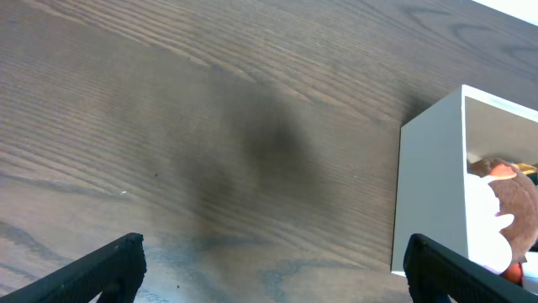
[request] How far in front of the tool tip does the brown plush sit along the gripper's axis, ignoring sideways offset? Round it.
[reply] Approx. 14 centimeters.
[request] Looking at this frame, should the TCP go left to align with the brown plush? (Y/N)
[reply] N
